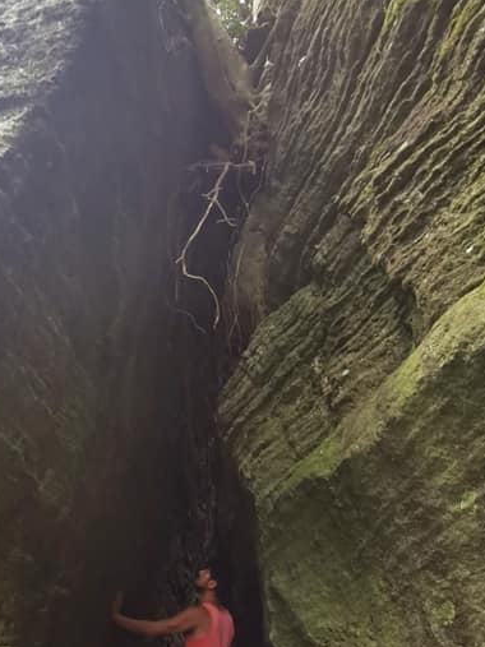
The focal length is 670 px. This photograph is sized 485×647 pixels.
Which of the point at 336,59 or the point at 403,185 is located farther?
the point at 336,59

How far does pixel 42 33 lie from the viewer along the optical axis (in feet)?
16.3

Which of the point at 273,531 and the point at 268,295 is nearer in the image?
the point at 273,531

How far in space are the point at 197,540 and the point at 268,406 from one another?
2.29m

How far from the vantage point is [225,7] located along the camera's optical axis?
9296 mm

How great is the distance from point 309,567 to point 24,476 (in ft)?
6.42

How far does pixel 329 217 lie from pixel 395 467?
204 centimetres

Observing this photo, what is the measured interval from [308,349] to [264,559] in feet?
5.03

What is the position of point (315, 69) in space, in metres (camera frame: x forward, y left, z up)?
(5.74, -0.55, 2.00)

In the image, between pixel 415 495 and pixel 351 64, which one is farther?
pixel 351 64

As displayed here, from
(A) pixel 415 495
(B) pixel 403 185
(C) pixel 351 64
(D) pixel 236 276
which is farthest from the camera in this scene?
(D) pixel 236 276

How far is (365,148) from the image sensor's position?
491 cm

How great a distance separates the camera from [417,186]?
4303 millimetres

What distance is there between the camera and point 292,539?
4.48 meters

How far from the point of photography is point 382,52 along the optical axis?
4919 millimetres

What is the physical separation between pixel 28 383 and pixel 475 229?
2.81 metres

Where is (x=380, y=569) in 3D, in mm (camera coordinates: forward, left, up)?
(3947, -807, -1451)

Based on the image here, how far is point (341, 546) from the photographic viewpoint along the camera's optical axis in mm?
4191

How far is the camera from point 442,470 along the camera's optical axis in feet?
11.7

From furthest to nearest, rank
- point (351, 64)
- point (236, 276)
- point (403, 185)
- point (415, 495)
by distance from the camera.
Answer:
point (236, 276) > point (351, 64) > point (403, 185) > point (415, 495)

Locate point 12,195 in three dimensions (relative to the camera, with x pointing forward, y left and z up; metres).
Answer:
(4.32, 1.49, 0.82)

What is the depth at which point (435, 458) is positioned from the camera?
360 cm

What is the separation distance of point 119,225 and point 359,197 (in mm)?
1936
